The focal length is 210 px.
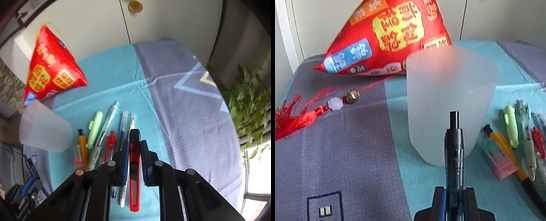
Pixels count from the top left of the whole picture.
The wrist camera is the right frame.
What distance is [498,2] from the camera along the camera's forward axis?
0.55 metres

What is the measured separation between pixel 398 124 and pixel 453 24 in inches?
18.99

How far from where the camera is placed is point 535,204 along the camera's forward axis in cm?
15.7

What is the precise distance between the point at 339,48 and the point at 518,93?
25.9 centimetres

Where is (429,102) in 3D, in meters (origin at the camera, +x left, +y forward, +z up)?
(-0.013, 0.149, 0.006)

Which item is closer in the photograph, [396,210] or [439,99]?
[439,99]

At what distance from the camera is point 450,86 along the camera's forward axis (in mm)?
147

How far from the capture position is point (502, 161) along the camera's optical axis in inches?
7.37

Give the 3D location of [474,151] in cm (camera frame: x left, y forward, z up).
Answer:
(-6.9, 21.1, -4.4)

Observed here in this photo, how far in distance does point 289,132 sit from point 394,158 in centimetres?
14.8

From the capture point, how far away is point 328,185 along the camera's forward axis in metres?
0.18

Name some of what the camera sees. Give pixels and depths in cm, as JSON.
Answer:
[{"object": "tablecloth", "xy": [355, 164], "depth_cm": 20.4}]

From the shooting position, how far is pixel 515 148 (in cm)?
20.9

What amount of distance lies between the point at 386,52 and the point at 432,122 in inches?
5.03

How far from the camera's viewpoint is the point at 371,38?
0.23 meters

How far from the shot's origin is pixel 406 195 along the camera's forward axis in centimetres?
17.8

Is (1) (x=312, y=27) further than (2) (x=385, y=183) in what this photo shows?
Yes

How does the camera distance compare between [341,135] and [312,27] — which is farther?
[312,27]
